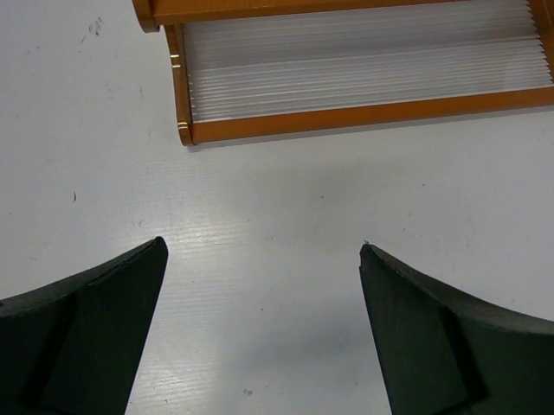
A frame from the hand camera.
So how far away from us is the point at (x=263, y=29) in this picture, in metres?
Approximately 0.425 m.
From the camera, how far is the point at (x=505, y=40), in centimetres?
I'd estimate 44.6 cm.
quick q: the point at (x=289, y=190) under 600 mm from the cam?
Yes.
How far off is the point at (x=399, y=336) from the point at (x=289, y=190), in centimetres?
Somewhere around 29.6 cm.
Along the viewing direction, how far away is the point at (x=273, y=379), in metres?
The point at (x=273, y=379) sits about 0.352 m away.
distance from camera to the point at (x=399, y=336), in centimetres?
Around 10.1 cm.
